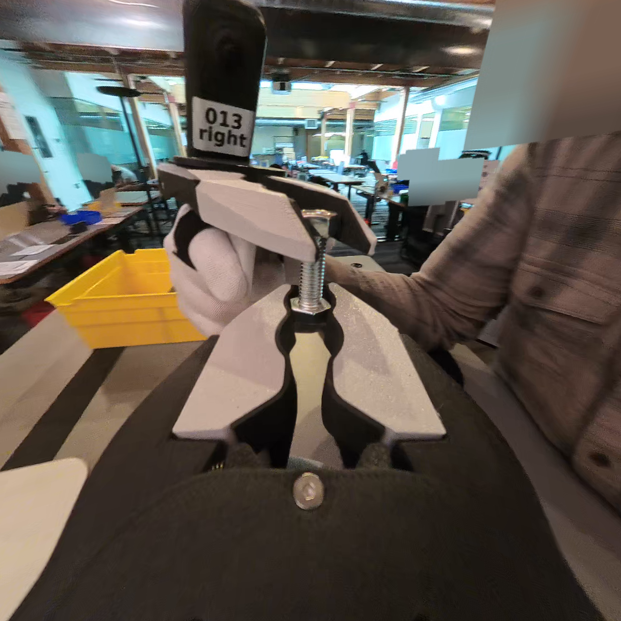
Question: Straight-line distance, the spot at pixel (153, 544) to the spot at pixel (415, 544) in cm? Use a full sentence.
Answer: The actual distance between the spot at pixel (153, 544) and the spot at pixel (415, 544) is close to 4.3 cm.

Question: Between the spot at pixel (73, 474) and the spot at pixel (129, 251), what's the distance in cm? Use a full sentence.
Answer: Between the spot at pixel (73, 474) and the spot at pixel (129, 251), the distance is 396.9 cm.

Question: Give the depth of the spot at pixel (153, 544) relative to the camera. Report lengths in cm. Use a full sentence.
Answer: The spot at pixel (153, 544) lies at roughly 4.3 cm from the camera.

Question: How much distance separates the camera from the spot at pixel (55, 461) in cm? Use a full sentence.
Answer: Along the camera's viewing axis, the spot at pixel (55, 461) is 27.6 cm out.

Question: What distance separates the spot at pixel (415, 544) from the camera in cm? Use a full sentence.
Answer: Seen from the camera, the spot at pixel (415, 544) lies at a depth of 4.3 cm.

Question: I'd like the distance from the camera to the spot at pixel (129, 251). Report lengths in cm. Use a full sentence.
Answer: The spot at pixel (129, 251) appears at a camera distance of 345.6 cm.

Question: Distance between the spot at pixel (409, 310) and the spot at pixel (531, 417) please
Report lengths in cm. Use a full sentence.
Answer: Measured in 3D, the distance from the spot at pixel (409, 310) to the spot at pixel (531, 417) is 20.0 cm.

